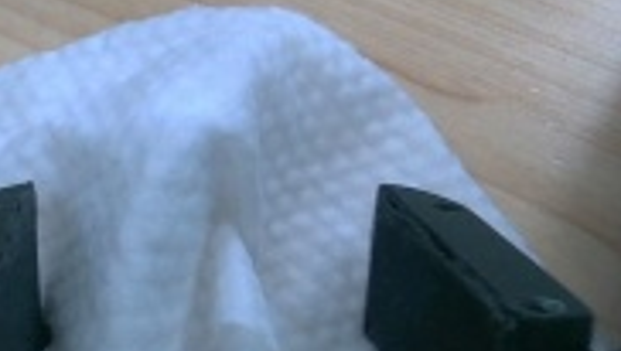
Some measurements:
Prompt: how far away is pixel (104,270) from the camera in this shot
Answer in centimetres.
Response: About 9.1cm

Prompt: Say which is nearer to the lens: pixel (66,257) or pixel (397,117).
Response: Pixel (66,257)

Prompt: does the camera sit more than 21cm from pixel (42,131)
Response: No

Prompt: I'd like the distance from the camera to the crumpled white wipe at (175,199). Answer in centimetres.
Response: About 10.9cm

